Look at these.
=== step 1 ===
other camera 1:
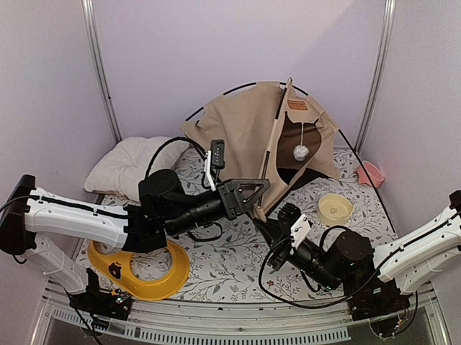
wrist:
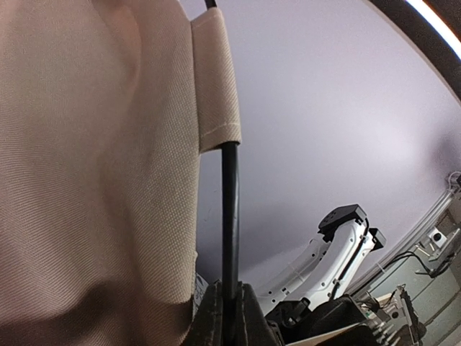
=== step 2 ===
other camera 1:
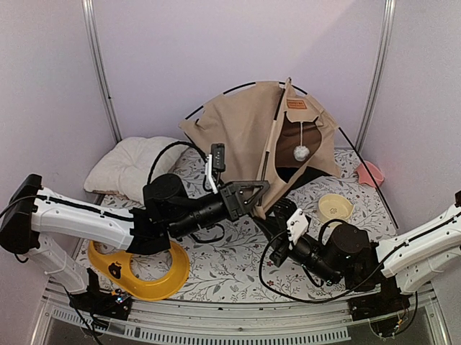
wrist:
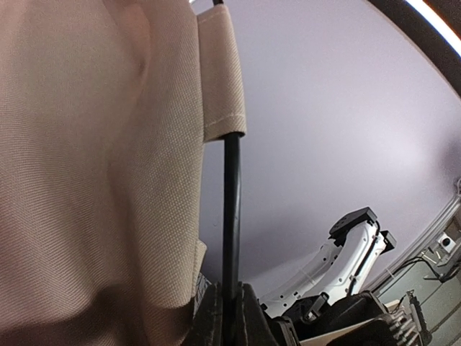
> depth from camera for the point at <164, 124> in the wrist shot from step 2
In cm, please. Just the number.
10.0
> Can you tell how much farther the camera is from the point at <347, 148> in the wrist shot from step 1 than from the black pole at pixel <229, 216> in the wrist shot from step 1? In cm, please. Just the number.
51.7
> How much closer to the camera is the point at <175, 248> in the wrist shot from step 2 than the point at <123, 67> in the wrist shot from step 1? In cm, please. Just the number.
7.6
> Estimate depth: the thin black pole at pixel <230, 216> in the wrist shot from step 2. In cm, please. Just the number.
8.2
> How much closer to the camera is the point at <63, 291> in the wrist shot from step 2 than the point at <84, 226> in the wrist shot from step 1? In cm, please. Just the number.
2.3
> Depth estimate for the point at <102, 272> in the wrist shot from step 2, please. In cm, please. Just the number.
10.1
